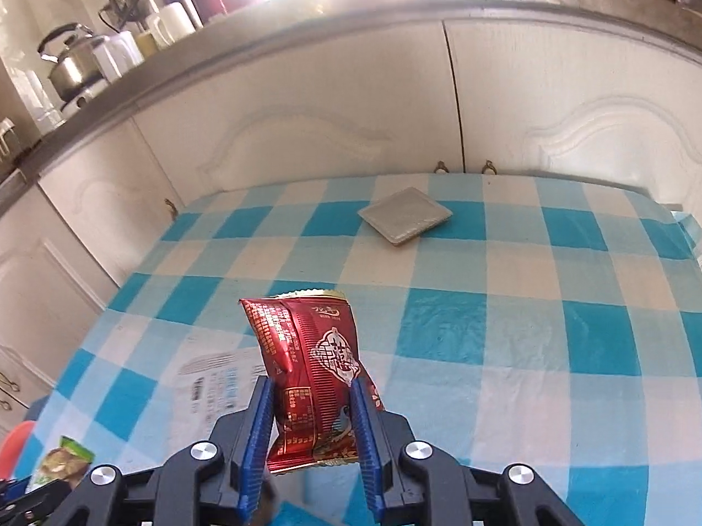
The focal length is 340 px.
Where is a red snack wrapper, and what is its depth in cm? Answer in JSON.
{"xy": [306, 333], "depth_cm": 12.2}
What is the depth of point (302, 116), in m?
0.325
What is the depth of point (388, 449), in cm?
7.8
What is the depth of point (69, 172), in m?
0.491
